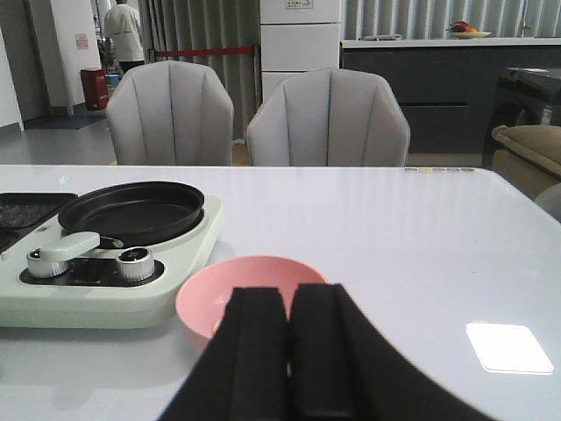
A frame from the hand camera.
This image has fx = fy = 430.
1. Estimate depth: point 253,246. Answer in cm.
57.3
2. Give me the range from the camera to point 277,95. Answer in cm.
131.9
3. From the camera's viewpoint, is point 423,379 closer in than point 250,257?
Yes
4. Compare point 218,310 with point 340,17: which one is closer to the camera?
point 218,310
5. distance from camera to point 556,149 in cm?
130.0
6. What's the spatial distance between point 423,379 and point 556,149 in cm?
147.9
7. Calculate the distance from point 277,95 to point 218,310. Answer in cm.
101.5
